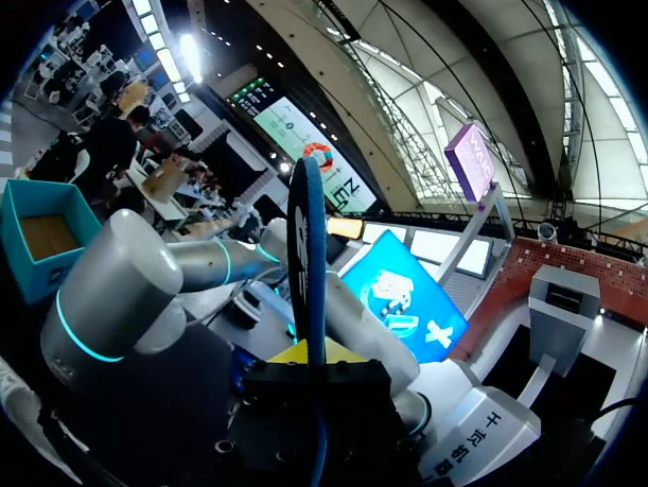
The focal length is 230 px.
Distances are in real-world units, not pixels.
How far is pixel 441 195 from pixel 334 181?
325.9cm

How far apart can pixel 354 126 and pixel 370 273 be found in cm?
597.0

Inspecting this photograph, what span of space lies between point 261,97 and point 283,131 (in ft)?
4.920

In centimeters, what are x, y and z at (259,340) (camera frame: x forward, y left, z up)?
(303.2, 96.4, -143.4)

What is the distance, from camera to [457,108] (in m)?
3.993

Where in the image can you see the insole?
(308, 247)

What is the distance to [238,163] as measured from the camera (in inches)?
244.71

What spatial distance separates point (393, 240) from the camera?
1.420m

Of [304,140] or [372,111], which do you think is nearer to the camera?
[372,111]

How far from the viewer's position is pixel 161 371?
45.0cm

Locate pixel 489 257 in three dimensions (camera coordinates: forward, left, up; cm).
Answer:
(231.3, -212.9, -15.2)

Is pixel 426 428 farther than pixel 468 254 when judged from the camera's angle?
No

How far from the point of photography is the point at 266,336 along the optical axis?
334.5 centimetres

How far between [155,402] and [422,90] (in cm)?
666.3

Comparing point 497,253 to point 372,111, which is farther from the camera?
point 372,111

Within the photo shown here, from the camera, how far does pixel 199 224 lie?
3.276 metres

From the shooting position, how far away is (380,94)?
529.3 cm

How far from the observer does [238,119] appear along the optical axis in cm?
601.5
